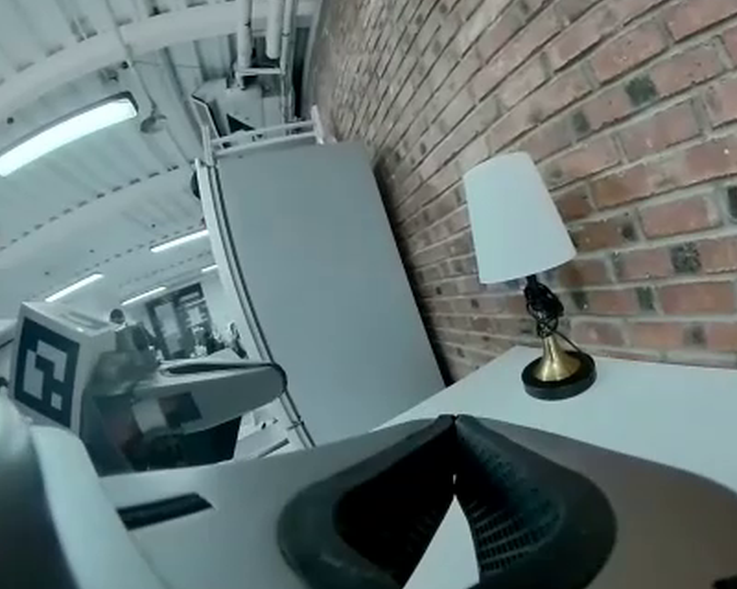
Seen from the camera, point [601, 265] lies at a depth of 13.3in.
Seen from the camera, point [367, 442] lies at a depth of 3.4in.
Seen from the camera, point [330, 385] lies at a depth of 34.6in.
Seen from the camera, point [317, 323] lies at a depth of 34.4in.
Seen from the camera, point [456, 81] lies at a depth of 19.7in.
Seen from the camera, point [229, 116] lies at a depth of 74.4in.
